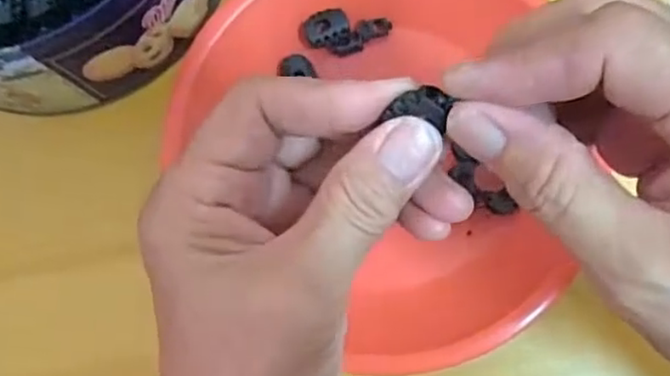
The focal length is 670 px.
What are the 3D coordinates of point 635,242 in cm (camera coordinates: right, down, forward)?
(7.4, 1.3, 16.3)

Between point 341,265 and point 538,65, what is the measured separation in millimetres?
72

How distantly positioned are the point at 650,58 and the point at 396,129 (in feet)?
0.220

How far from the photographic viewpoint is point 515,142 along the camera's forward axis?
0.579 feet

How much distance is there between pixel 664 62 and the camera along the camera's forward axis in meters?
0.150

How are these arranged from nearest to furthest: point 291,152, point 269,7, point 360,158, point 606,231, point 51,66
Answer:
point 606,231 < point 360,158 < point 291,152 < point 51,66 < point 269,7

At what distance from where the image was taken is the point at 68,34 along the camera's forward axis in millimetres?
275

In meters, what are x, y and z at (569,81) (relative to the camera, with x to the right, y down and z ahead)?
(0.057, -0.026, 0.161)

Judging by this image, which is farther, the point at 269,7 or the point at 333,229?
the point at 269,7

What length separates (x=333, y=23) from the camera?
1.052ft

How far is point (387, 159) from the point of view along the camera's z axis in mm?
188

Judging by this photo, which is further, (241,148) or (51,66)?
(51,66)

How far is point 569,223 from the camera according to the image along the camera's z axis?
16.9 cm

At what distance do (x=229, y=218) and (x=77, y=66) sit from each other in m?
0.158

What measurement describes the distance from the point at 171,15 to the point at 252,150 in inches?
5.79

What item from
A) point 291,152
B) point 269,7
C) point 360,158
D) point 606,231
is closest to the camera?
point 606,231

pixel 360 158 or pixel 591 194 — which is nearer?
pixel 591 194

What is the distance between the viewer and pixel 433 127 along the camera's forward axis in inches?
7.42

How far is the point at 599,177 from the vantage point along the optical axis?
169 mm

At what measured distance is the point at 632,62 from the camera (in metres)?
0.152

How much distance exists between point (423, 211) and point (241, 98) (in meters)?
0.065

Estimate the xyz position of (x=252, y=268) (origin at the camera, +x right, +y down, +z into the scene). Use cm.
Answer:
(-2.2, 2.2, 18.0)

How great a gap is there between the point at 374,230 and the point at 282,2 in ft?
0.568
